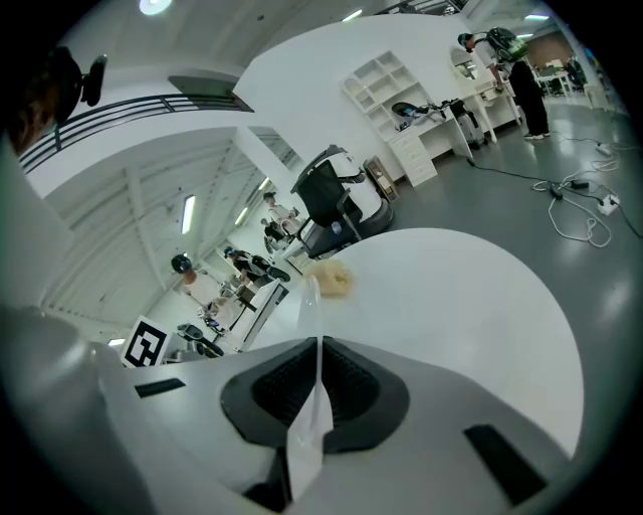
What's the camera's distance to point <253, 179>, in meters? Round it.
4.2m
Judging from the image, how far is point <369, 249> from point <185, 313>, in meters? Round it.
6.1m
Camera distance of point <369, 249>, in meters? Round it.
0.3m
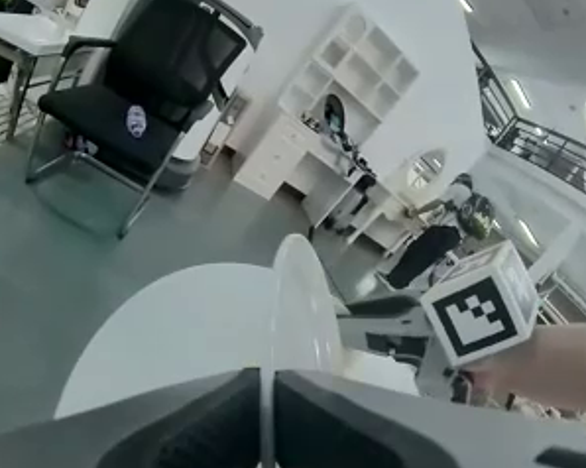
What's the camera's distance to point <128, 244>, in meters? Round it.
1.2m
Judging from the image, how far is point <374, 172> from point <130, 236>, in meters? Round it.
2.8m
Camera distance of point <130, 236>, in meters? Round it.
1.2m
